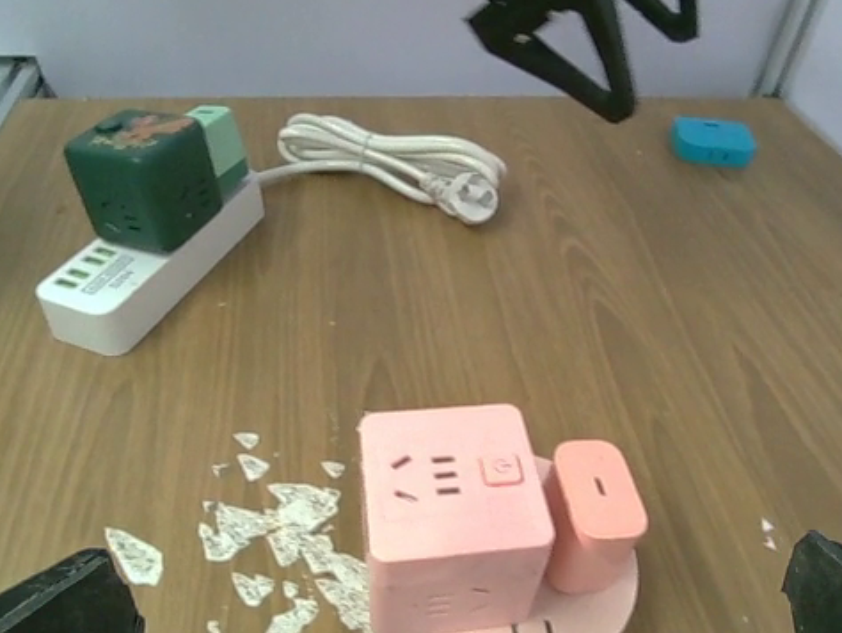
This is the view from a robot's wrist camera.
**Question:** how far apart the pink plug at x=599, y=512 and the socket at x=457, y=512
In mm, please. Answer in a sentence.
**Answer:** Between the pink plug at x=599, y=512 and the socket at x=457, y=512, the distance is 56 mm.

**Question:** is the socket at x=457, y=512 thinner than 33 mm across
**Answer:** No.

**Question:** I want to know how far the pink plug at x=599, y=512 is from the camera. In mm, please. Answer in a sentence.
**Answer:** The distance from the camera to the pink plug at x=599, y=512 is 247 mm.

